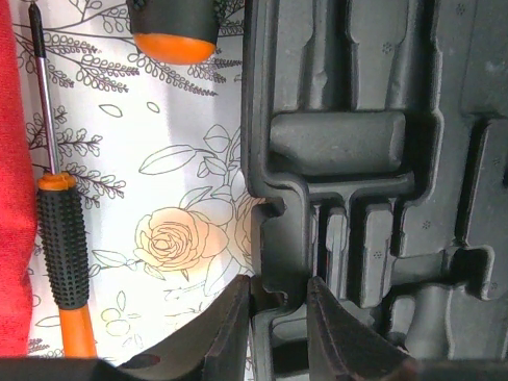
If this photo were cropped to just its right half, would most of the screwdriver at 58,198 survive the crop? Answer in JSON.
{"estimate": "no"}
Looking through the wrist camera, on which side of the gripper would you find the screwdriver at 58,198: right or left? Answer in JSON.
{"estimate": "left"}
